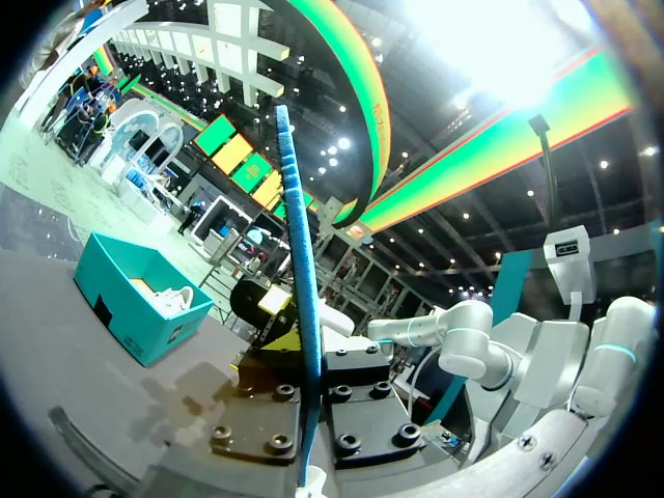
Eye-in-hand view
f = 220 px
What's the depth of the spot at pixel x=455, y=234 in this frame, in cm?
~512.1cm

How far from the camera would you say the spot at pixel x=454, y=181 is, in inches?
~124.7in

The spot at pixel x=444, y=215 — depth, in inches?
~202.3in

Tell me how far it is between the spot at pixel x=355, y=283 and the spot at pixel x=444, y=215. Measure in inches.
~156.7in

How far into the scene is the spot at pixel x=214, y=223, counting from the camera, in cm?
~614.1cm

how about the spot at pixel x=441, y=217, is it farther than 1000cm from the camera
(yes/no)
No

